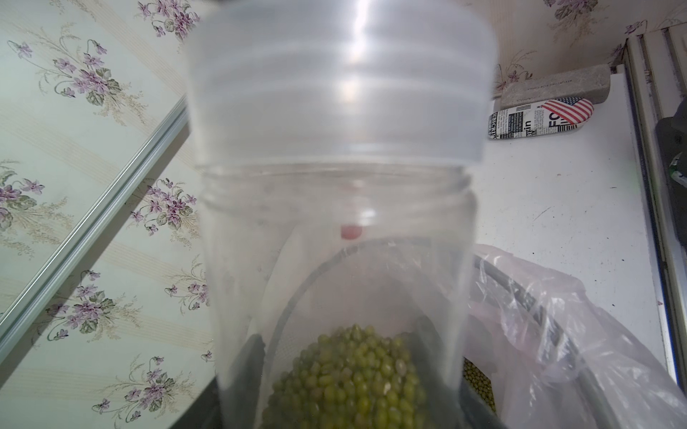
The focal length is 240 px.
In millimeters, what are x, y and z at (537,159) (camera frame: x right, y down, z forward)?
(370, -91, 449)

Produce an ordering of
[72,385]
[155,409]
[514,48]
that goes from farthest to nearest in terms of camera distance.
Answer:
[514,48] → [155,409] → [72,385]

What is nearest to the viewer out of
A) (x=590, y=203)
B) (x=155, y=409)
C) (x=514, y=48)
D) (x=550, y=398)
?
(x=550, y=398)

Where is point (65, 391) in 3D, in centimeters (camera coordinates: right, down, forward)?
(-46.8, 28.9, 41.1)

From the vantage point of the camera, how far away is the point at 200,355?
571 mm

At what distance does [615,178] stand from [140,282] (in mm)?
865

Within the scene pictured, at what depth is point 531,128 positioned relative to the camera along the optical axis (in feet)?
1.515

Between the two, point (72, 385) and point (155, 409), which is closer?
point (72, 385)

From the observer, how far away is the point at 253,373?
8.5cm

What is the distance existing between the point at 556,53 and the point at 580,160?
0.290 m

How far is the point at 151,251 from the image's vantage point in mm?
509

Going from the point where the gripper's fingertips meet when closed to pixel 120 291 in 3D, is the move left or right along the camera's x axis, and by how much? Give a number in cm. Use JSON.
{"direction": "left", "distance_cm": 42.8}

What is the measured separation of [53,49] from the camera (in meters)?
0.405

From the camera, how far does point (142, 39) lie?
1.627ft

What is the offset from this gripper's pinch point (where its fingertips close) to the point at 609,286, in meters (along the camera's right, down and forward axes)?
(0.356, 0.042, 0.221)

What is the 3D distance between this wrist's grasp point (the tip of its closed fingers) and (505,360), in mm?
133

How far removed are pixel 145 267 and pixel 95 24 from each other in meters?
0.438

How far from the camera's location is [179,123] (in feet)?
1.708

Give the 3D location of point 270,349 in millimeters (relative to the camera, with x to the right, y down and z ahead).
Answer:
(-38, 72, 133)

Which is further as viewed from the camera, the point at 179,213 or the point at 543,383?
the point at 179,213

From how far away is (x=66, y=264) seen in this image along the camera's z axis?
396 millimetres

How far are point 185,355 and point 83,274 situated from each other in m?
0.257

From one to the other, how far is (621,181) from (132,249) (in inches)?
33.95

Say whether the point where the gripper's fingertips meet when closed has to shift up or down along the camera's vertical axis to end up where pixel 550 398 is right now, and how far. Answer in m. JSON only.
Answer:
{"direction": "down", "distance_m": 0.044}

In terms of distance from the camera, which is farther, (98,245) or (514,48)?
(514,48)

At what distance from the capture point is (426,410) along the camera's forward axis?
2.98 inches

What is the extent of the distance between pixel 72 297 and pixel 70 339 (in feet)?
0.216
